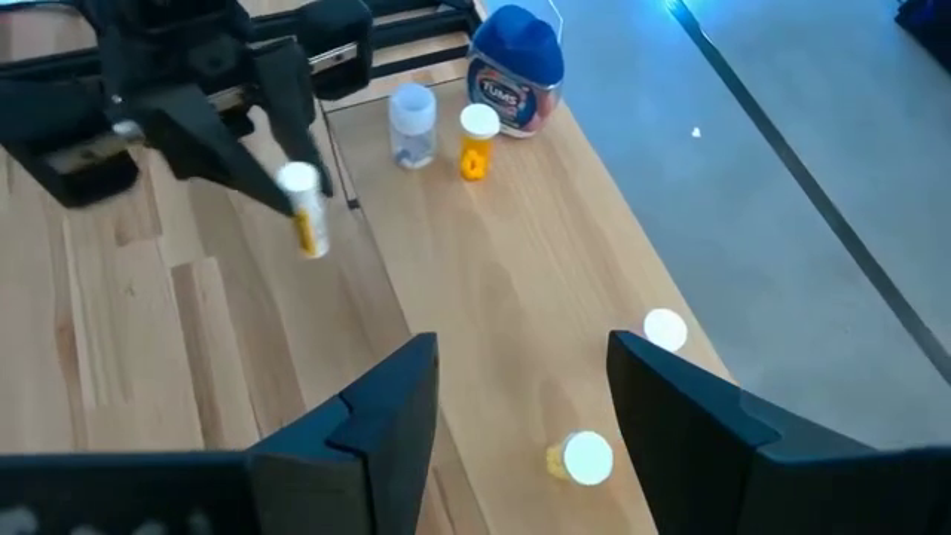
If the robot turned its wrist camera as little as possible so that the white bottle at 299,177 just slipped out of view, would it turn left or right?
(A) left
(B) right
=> B
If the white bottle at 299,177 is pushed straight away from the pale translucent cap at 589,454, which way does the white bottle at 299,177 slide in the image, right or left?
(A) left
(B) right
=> A
